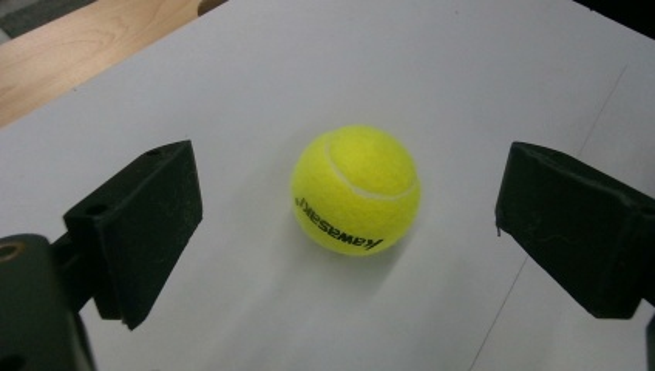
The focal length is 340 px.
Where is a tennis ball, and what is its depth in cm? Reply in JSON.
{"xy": [356, 184], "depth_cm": 14.6}
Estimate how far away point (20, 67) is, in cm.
25.8
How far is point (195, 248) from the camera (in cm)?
18.6
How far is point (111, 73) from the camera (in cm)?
23.8
